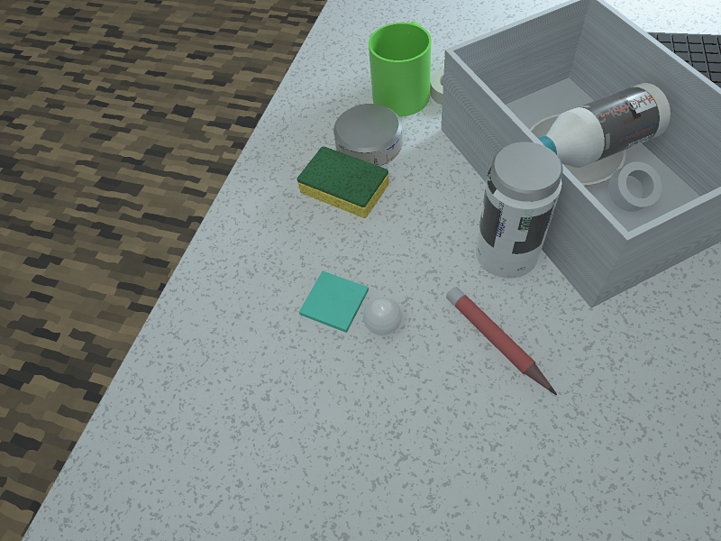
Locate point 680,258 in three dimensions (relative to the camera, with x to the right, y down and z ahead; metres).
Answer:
(0.334, -0.013, 0.600)

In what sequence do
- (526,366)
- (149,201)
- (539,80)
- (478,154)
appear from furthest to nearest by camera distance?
(149,201) → (539,80) → (478,154) → (526,366)

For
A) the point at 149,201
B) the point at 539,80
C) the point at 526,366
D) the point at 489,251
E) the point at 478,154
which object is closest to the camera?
the point at 526,366

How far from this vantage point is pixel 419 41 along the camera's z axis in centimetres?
74.0

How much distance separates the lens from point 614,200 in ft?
2.068

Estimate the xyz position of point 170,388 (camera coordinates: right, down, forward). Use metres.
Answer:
(-0.191, 0.118, 0.579)

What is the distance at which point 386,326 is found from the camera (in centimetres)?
56.5

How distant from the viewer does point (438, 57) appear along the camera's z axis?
32.32 inches

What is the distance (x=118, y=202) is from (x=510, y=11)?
55.49 inches

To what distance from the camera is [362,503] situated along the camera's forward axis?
506 millimetres

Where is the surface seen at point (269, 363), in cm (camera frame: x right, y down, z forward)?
(-9.2, 9.5, 58.5)

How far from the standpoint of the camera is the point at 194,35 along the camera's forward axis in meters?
2.290

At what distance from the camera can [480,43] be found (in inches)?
25.67

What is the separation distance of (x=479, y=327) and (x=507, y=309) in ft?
0.141

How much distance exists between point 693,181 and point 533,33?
250 mm

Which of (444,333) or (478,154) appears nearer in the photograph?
(444,333)

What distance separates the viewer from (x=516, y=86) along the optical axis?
0.737 m

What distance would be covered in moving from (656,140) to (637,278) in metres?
0.197

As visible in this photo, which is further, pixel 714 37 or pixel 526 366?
pixel 714 37

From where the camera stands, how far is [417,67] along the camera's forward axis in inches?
27.68

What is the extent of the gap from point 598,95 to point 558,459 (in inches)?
18.40

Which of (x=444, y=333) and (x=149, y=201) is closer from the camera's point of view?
(x=444, y=333)

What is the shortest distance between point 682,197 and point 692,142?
6.1cm
